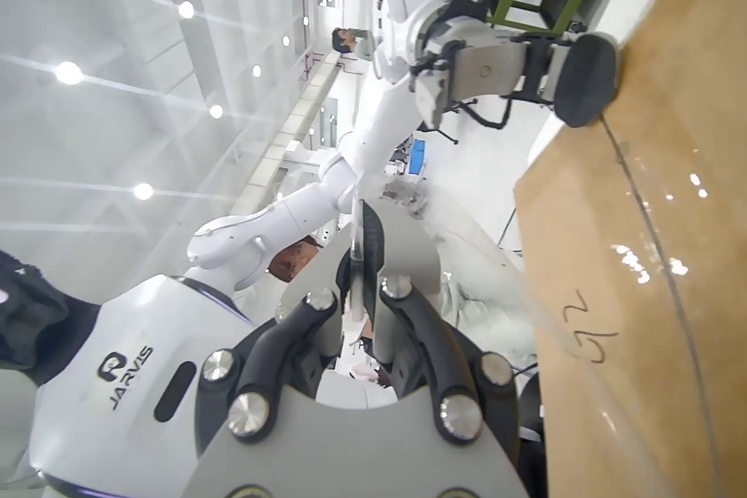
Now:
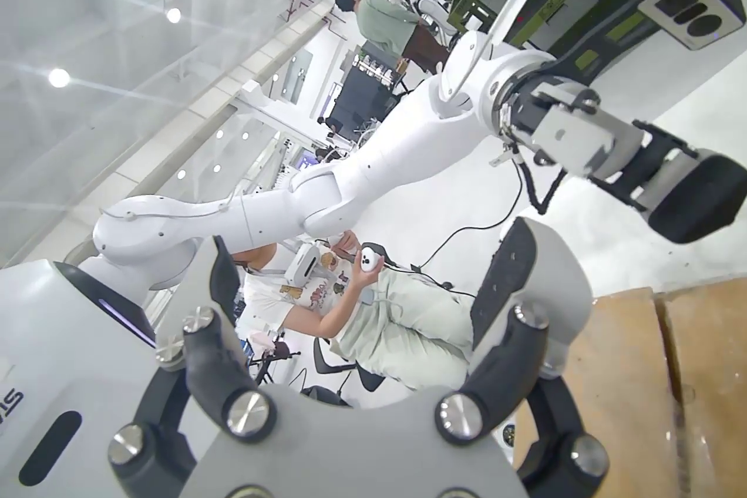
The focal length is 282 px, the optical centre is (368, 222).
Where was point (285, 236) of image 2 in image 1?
[326, 219]
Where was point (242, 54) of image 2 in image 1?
[279, 122]
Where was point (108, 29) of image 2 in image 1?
[172, 139]
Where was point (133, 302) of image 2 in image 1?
[224, 293]
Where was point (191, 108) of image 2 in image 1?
[251, 182]
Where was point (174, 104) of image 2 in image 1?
[237, 182]
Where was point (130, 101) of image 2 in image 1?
[204, 191]
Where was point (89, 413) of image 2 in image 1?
[202, 363]
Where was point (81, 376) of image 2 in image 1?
[192, 335]
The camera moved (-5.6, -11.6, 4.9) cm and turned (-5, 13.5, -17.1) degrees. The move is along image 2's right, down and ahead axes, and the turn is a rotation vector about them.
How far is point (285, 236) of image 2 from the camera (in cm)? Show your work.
Same point in image 1: (326, 219)
Lens distortion: small
Without the rotation = (326, 219) rotated by (5, -13.5, 17.1) degrees = (262, 170)
Parallax in y = 170 − 236 = -66 px
Pixels from centre = 170 − 222 = -52 px
Depth = (focal length × move down − pixels from centre × move ahead) ÷ parallax = (282 × (-11.6) − (-52) × 4.9) ÷ (-66) = (-3271.2 − (-254.8)) ÷ (-66) = -3016.4 ÷ (-66) = 45.7 cm
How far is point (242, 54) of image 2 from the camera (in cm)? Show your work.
Same point in image 1: (279, 122)
Lens distortion: small
Without the rotation = (279, 122) rotated by (5, -13.5, 17.1) degrees = (238, 46)
Parallax in y = 46 − 54 = -8 px, too small to triangulate
Estimated depth ≈ 525.5 cm
